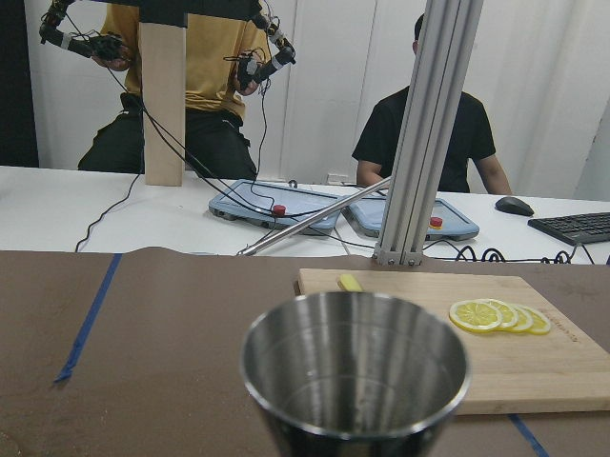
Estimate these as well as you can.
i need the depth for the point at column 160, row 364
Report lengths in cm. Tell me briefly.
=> Estimated at 41.7 cm.
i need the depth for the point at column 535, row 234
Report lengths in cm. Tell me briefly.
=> Estimated at 116.4 cm.
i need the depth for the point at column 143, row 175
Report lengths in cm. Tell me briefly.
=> Estimated at 122.7 cm.
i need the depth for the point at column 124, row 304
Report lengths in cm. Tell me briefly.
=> Estimated at 49.7 cm.
